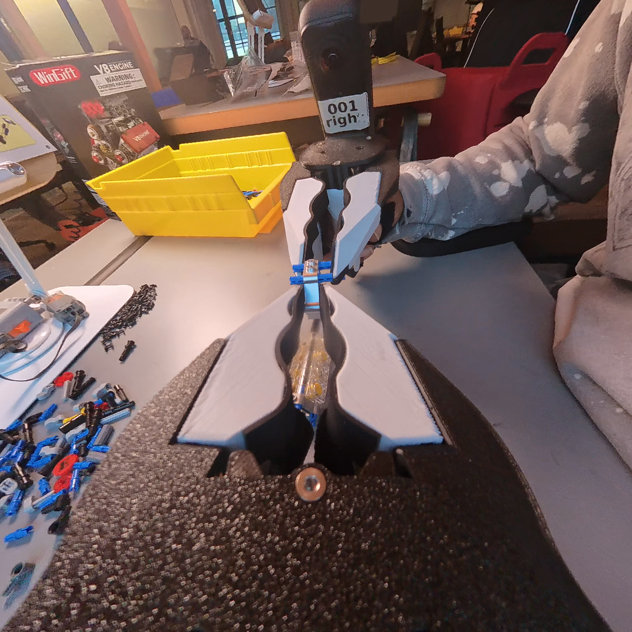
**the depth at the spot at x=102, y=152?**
0.513 metres

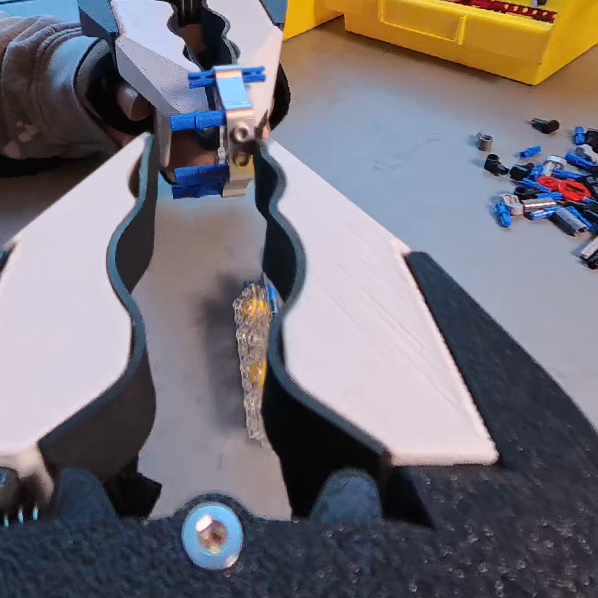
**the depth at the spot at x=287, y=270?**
0.102 metres

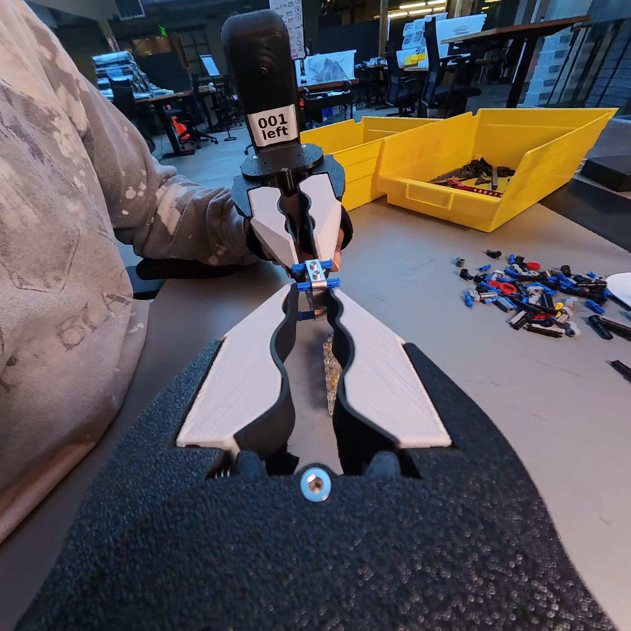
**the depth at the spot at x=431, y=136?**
0.480 metres

